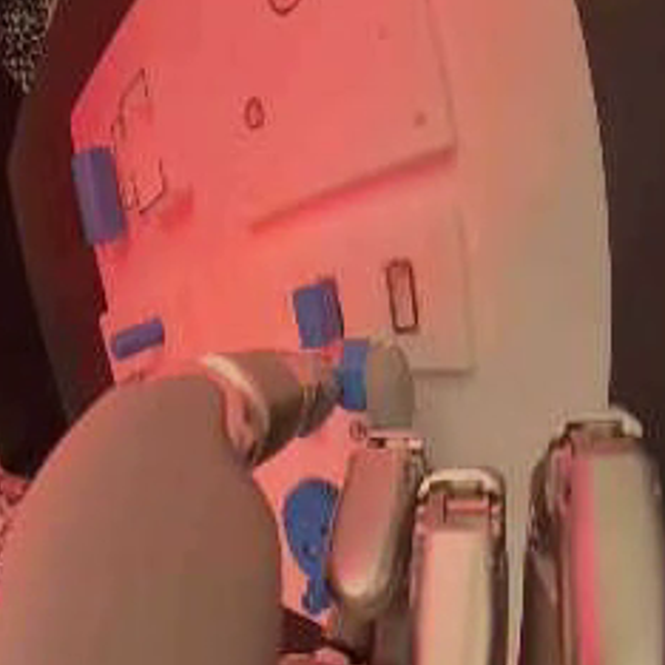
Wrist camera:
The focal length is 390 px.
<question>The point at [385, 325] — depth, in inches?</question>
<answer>6.3 in from the camera.</answer>
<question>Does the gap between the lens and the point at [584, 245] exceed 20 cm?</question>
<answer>No</answer>
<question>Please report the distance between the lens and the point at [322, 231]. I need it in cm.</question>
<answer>Close to 17.3 cm.</answer>
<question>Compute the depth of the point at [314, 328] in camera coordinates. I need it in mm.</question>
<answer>Depth: 158 mm.</answer>
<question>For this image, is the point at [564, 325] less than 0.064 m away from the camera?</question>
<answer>No</answer>
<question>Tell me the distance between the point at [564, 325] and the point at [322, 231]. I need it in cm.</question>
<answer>That's roughly 10.4 cm.</answer>
